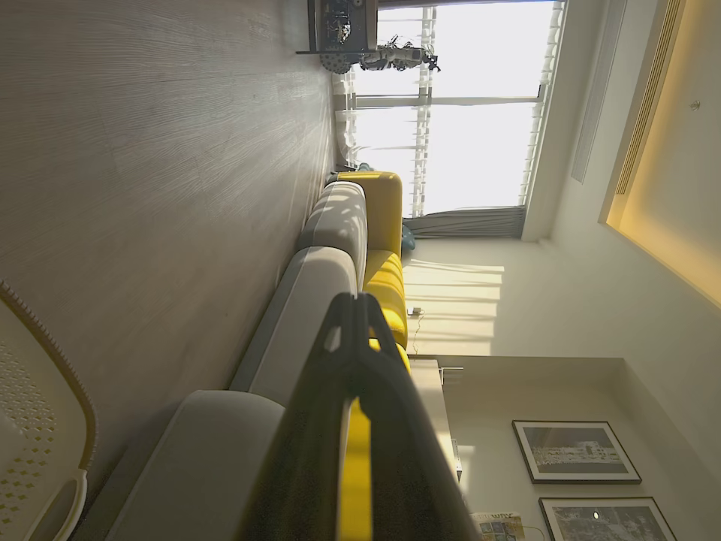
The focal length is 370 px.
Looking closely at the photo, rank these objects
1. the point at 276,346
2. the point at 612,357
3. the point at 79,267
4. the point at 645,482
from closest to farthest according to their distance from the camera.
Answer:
1. the point at 79,267
2. the point at 276,346
3. the point at 645,482
4. the point at 612,357

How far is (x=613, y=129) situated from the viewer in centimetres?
329.5

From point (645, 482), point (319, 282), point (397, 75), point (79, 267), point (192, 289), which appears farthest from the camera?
point (397, 75)

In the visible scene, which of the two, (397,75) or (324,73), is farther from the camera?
(397,75)

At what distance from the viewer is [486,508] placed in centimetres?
197.8

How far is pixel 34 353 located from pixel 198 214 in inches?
26.43

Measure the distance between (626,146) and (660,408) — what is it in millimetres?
2122

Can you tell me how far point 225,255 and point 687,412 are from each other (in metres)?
2.96

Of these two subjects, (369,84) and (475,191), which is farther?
(475,191)

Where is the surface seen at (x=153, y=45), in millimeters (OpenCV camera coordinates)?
(-451, -490, 773)

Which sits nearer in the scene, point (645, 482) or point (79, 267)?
point (79, 267)

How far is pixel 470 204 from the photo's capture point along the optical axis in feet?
13.58

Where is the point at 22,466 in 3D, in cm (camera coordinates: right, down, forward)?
(-38.5, 22.3, 40.8)

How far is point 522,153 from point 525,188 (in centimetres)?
39.4

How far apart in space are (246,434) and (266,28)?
5.207 feet

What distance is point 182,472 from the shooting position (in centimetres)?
58.9

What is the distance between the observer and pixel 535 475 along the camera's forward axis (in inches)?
85.69

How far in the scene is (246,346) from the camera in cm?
135.3

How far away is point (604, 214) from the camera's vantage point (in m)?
3.32

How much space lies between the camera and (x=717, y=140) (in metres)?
2.35

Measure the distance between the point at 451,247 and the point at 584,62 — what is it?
7.291 feet

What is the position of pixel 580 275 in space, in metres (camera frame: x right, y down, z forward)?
(2.214, 0.049, 3.648)

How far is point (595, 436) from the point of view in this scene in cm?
245.3
